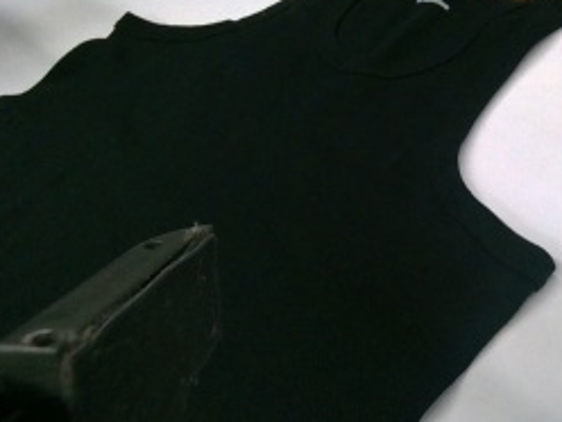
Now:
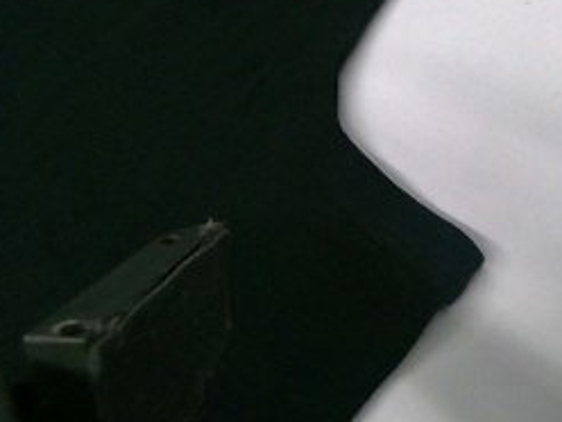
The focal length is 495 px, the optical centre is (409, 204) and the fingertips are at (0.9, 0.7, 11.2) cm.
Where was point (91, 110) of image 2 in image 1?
[285, 158]
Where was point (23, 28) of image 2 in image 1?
[224, 99]
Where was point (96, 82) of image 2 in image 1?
[285, 141]
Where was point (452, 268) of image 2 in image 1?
[537, 269]
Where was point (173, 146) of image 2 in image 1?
[348, 186]
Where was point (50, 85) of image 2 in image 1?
[251, 139]
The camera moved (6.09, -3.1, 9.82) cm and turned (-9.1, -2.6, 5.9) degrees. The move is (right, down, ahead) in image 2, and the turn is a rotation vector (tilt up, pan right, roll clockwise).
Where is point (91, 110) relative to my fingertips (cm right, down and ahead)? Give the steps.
Match in image 1: (285, 158)
Lens distortion: small
With the camera's turn undone = (285, 158) rotated by (9.1, 2.6, -5.9) degrees = (298, 90)
Disparity in x = 298 − 91 = 207 px
Pixels from centre = 298 − 409 = -111 px
Depth = (focal length × move right − pixels from centre × move ahead) ÷ disparity = (495 × 6.09 − (-111) × 9.82) ÷ 207 = (3014.55 − (-1090.02)) ÷ 207 = 4104.57 ÷ 207 = 19.8 cm
Right of the camera ≈ -12.9 cm
Down from the camera ≈ -3.8 cm
From the fingertips = (right, down, depth) − fingertips = (-12.9, -3.8, 19.8) − (0.9, 0.7, 11.2) = (-13.8, -4.5, 8.6) cm
Between the fingers? no
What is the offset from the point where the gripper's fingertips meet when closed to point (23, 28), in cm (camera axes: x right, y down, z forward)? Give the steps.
Match in image 1: (224, 99)
Lens distortion: small
With the camera's turn undone = (224, 99) rotated by (9.1, 2.6, -5.9) degrees = (227, 35)
Disparity in x = 227 − 23 = 204 px
Pixels from centre = 227 − 409 = -182 px
Depth = (focal length × move right − pixels from centre × move ahead) ÷ disparity = (495 × 6.09 − (-182) × 9.82) ÷ 204 = (3014.55 − (-1787.24)) ÷ 204 = 4801.79 ÷ 204 = 23.5 cm
Right of the camera ≈ -18.5 cm
Down from the camera ≈ -8.4 cm
From the fingertips = (right, down, depth) − fingertips = (-18.5, -8.4, 23.5) − (0.9, 0.7, 11.2) = (-19.4, -9.1, 12.3) cm
Between the fingers? no
